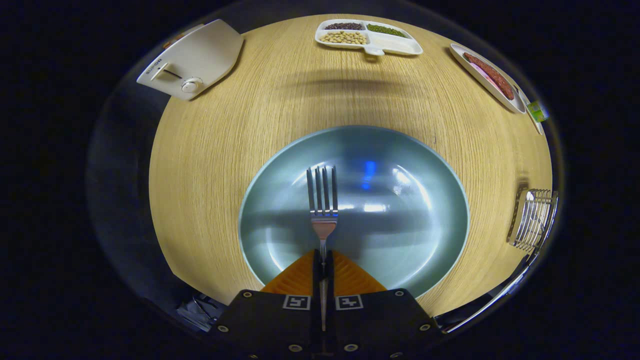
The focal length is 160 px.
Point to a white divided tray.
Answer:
(367, 37)

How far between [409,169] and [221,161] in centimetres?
20.6

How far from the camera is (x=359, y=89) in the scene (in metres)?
0.14

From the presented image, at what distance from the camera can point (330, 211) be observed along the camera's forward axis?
0.14 m

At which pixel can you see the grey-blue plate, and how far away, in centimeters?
(410, 240), 13.6 centimeters

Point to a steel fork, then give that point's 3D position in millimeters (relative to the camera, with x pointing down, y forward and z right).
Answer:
(322,205), at (19, 141, -1)

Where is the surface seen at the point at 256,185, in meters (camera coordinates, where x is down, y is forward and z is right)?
(-0.001, 0.126, -0.055)

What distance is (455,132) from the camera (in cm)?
12.9

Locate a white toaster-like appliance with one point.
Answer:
[192,60]

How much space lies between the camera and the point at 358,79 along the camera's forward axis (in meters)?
0.14

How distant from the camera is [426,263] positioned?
0.13 metres

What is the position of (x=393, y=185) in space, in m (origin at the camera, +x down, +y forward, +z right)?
(-0.001, 0.136, 0.061)

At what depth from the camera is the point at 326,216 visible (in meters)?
0.14

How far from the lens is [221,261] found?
17.7 cm

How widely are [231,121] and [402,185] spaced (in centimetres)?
21.3

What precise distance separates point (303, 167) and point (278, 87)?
0.13 metres

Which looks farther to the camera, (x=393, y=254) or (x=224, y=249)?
(x=224, y=249)

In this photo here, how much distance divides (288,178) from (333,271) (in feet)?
0.31

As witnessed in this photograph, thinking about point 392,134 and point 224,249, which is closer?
point 392,134

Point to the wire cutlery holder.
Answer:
[534, 219]

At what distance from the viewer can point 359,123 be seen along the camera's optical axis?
0.15 m
